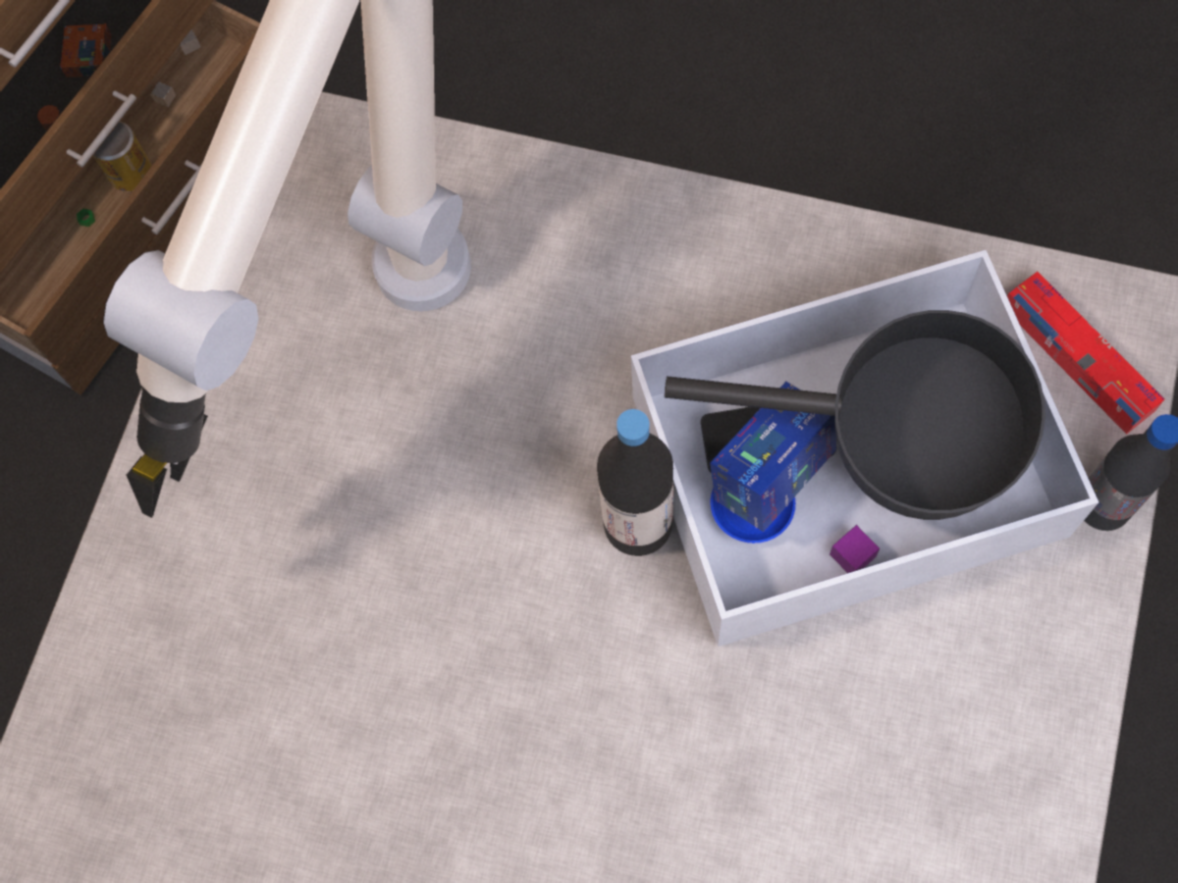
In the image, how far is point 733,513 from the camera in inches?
67.63

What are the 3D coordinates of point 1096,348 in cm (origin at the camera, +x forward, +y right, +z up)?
(173.3, 55.9, 10.2)

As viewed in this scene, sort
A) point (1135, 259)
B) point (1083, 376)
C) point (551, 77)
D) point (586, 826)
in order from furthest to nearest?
point (551, 77) > point (1135, 259) > point (1083, 376) > point (586, 826)

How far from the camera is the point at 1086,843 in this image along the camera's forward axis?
62.48 inches

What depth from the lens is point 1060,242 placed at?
2.69 m

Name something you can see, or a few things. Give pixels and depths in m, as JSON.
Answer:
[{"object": "bottle", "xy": [1132, 473], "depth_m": 1.558}, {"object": "block", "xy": [854, 550], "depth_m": 1.664}]

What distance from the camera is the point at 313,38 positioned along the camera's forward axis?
1.28 meters

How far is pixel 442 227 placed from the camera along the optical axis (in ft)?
5.59

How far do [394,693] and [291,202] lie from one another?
61.3 centimetres

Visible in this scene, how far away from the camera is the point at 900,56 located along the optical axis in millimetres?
2831

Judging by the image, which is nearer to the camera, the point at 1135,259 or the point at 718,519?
the point at 718,519

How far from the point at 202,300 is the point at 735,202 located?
2.529ft

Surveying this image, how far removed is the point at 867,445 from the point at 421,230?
52.2 cm

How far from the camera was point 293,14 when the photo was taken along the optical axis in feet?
4.19

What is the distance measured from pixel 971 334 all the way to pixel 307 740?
0.81m

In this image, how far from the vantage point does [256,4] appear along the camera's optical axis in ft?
9.62

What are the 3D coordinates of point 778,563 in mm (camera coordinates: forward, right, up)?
(1700, 205, -132)

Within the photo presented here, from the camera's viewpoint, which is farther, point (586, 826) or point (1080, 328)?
point (1080, 328)
